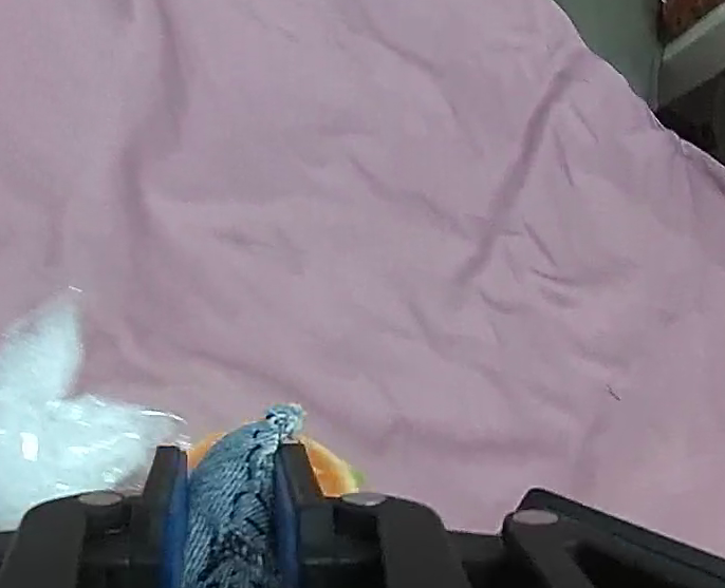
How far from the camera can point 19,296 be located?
245 millimetres

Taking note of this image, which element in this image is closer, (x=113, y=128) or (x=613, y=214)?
(x=113, y=128)

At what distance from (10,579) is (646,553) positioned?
0.07 m

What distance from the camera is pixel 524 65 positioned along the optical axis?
446mm

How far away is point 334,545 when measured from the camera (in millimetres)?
103

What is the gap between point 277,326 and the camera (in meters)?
0.28

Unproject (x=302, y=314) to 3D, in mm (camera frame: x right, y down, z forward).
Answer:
(-22, 7, 294)

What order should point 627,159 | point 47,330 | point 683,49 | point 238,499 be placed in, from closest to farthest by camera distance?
point 238,499
point 47,330
point 627,159
point 683,49

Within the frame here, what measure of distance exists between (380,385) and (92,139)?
145 millimetres

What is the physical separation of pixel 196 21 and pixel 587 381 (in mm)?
242

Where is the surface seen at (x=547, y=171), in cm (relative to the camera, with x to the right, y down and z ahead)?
(9.9, -6.3, 40.5)

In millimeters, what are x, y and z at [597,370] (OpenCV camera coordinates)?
(107, 34, 346)

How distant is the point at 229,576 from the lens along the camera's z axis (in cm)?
12.7

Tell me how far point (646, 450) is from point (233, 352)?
190mm

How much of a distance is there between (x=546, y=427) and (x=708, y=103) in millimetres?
787

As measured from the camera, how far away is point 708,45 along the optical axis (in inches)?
24.21

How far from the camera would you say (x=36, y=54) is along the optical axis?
30.1cm

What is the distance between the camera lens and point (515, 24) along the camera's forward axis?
0.46 m

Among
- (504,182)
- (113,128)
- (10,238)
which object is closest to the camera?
(10,238)

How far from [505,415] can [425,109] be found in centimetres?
16.2

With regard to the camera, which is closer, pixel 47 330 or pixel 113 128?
pixel 47 330

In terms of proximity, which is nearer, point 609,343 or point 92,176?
point 92,176

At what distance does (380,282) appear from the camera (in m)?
0.32
